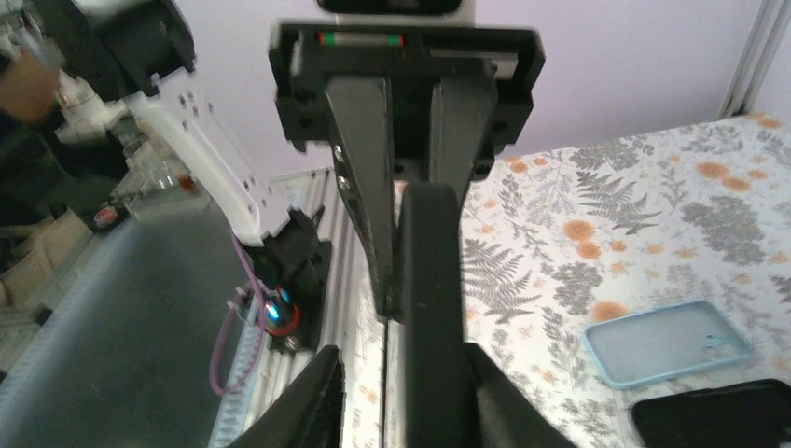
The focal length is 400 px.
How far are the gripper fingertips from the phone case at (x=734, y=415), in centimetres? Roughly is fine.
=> Approx. 45 cm
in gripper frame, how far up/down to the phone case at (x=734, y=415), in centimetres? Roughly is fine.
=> Down by 25 cm
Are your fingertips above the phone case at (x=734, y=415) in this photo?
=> Yes
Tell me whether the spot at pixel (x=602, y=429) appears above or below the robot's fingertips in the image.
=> Below
